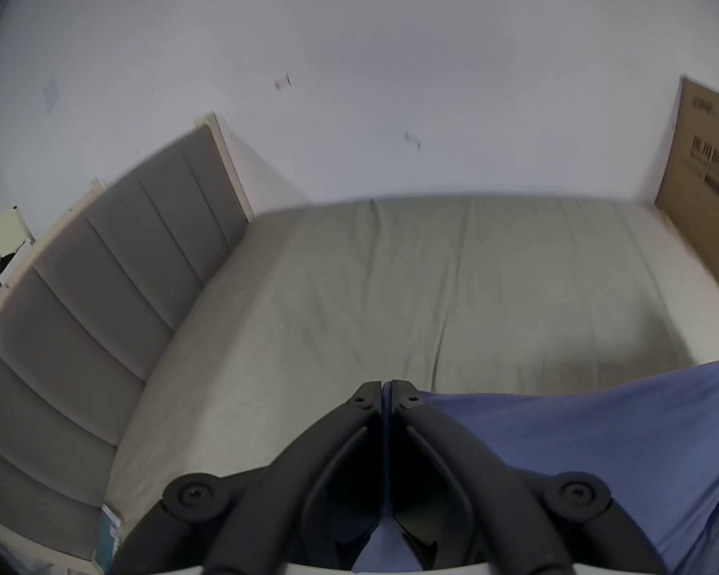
* **distance camera to the spot at column 250, row 321:** 21.5 inches.
* **the spot at column 418, row 374 observed depth:** 15.5 inches.
* **the spot at column 238, row 193 camera range:** 32.5 inches.
* **dist the spot at column 424, row 118 to the spot at column 418, row 374:** 24.5 inches.
* **lens-to-spot at column 489, row 302 distance:** 17.9 inches.
* **the spot at column 424, row 118 distance to camera:** 24.1 inches.
